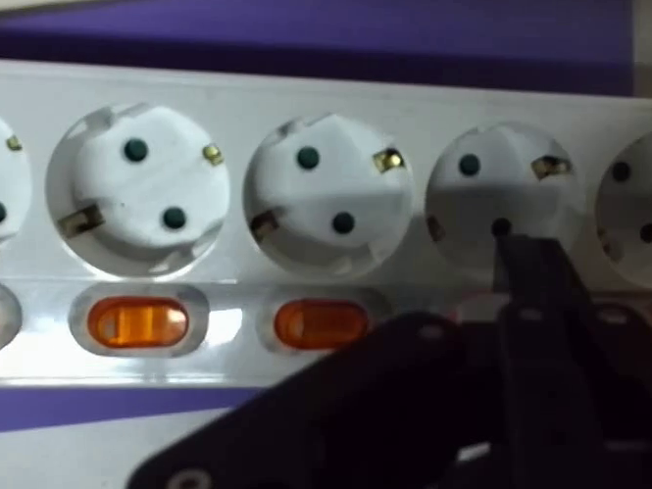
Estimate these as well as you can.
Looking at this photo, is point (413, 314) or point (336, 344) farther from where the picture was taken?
point (336, 344)
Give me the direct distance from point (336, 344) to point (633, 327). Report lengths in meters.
0.074
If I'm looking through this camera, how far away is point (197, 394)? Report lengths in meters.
0.212
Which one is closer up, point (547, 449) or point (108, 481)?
point (547, 449)
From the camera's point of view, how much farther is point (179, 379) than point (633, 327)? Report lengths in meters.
0.056
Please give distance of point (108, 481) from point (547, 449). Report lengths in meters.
0.165
